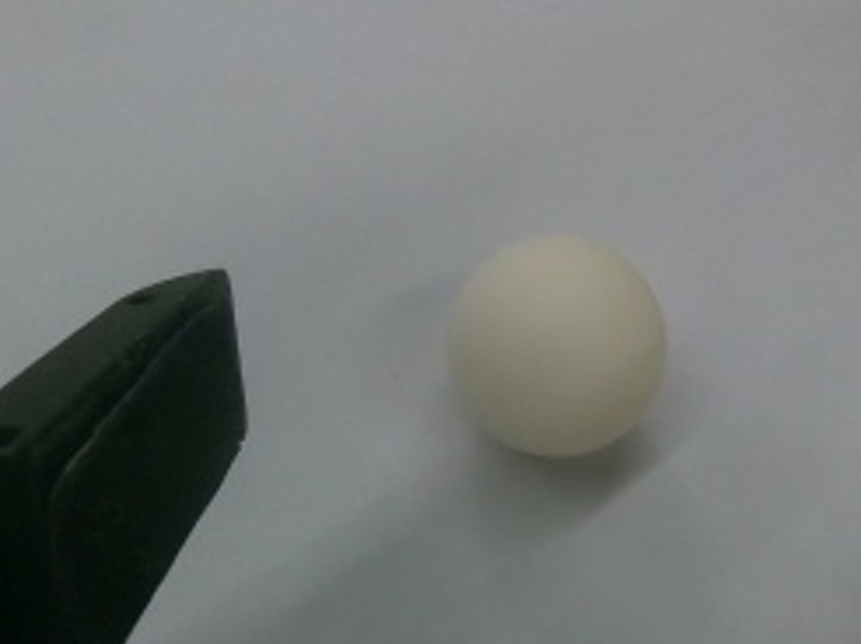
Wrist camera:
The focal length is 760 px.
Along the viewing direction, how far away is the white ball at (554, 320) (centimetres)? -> It's 12.5 centimetres away.
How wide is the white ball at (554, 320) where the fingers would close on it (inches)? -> Approximately 1.4 inches.
